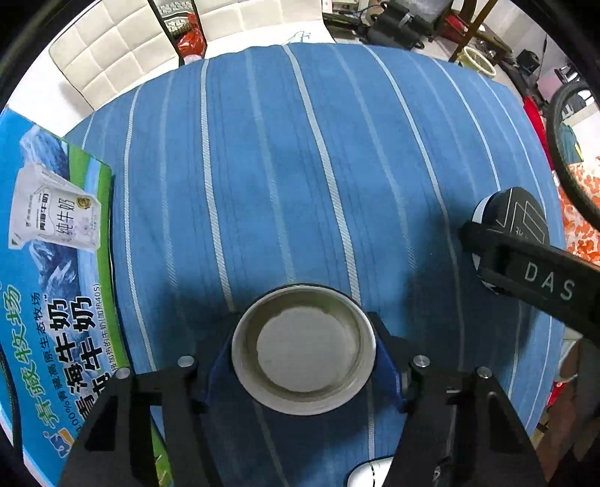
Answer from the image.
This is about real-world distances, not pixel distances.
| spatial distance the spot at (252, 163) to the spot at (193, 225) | 49 millimeters |
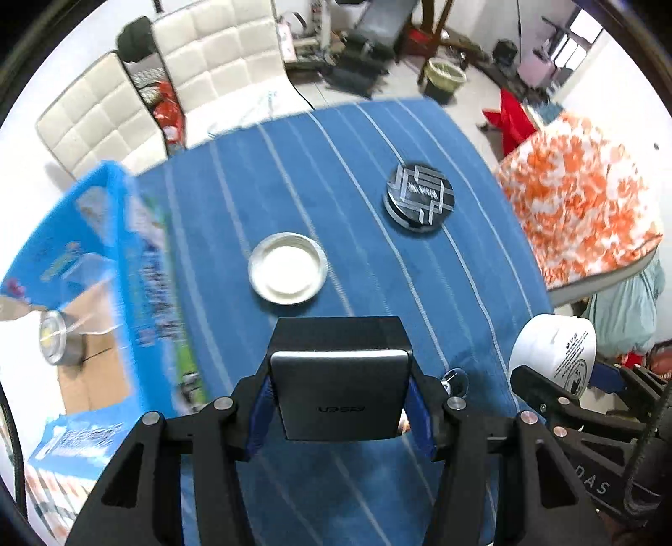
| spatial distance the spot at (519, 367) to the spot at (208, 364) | 243 millimeters |
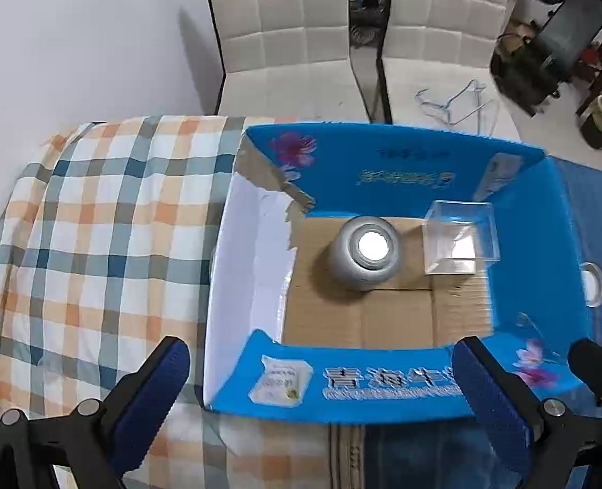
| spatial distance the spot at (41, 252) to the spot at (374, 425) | 511 millimeters |
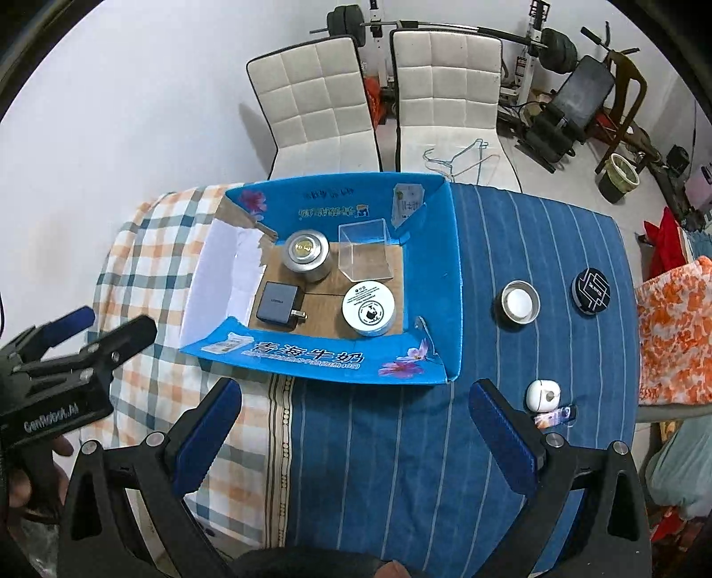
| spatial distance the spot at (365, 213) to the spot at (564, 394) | 414 millimeters |
